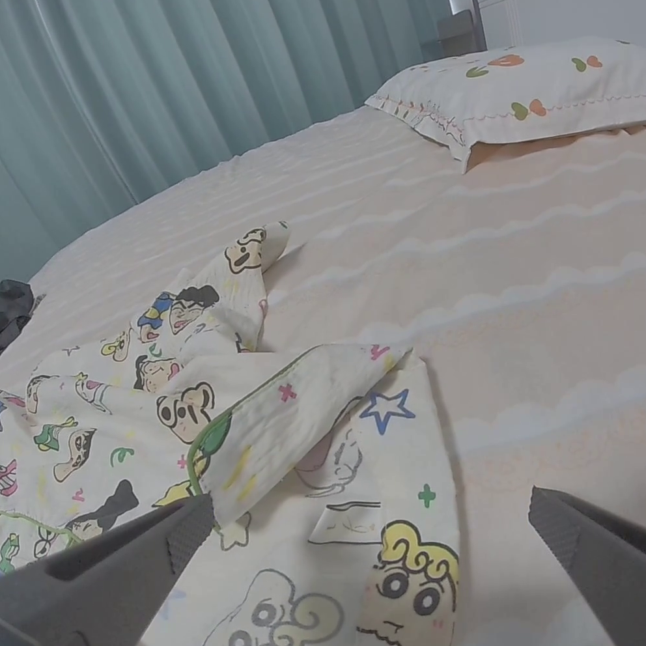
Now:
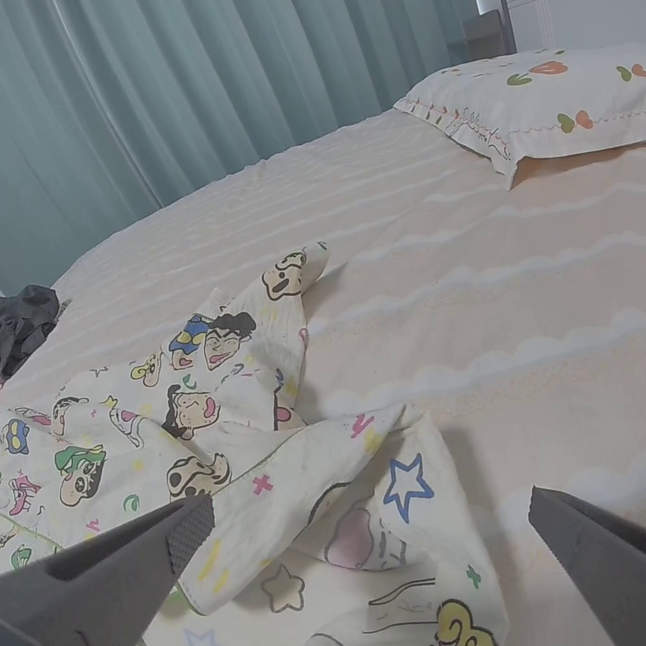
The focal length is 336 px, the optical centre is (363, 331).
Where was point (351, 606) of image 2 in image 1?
[292, 534]
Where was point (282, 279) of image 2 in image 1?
[243, 253]
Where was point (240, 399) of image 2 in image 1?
[202, 353]
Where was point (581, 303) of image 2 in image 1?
[519, 265]
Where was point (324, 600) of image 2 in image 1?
[267, 532]
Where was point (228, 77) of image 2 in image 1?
[204, 75]
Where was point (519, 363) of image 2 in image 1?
[457, 317]
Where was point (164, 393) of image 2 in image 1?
[132, 364]
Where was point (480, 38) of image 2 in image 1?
[452, 37]
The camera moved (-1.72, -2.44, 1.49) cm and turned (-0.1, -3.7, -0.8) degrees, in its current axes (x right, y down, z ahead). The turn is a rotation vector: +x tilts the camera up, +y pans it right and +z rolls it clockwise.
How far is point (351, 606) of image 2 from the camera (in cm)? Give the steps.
In image 1: (292, 534)
Lens distortion: too large to triangulate
Estimated depth: about 10.7 cm
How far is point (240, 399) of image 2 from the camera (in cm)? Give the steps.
In image 1: (202, 353)
Lens distortion: too large to triangulate
Estimated depth: about 16.9 cm
